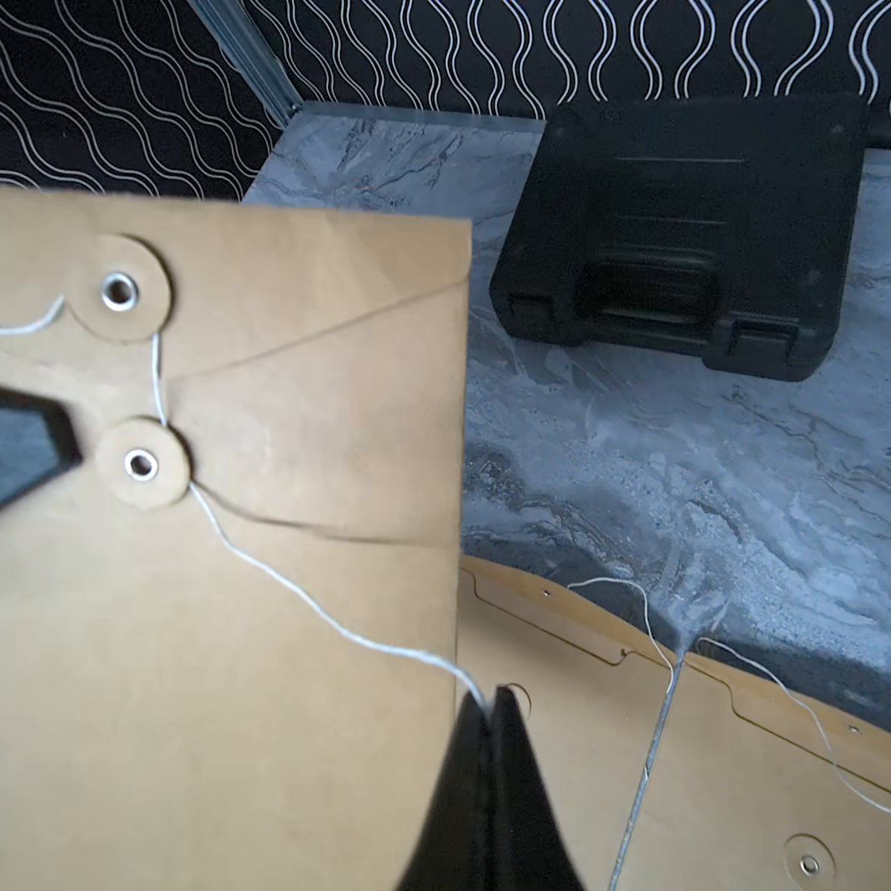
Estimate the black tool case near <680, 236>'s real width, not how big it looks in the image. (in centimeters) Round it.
Maybe 23 centimeters.
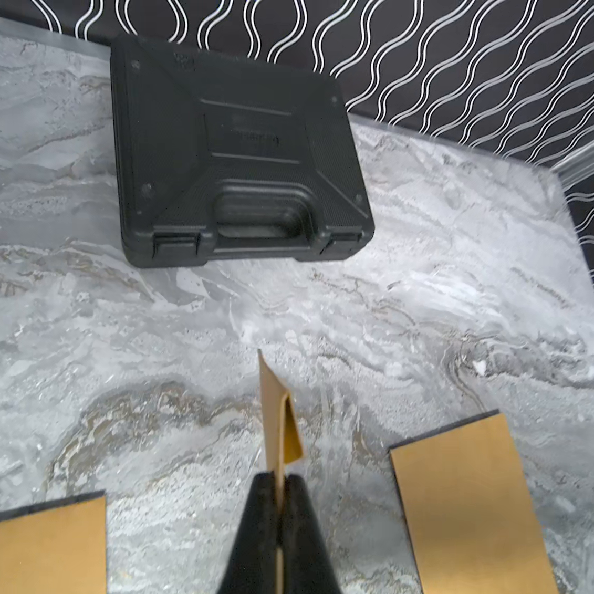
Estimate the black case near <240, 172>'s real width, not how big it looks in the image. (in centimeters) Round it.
Maybe 22 centimeters.
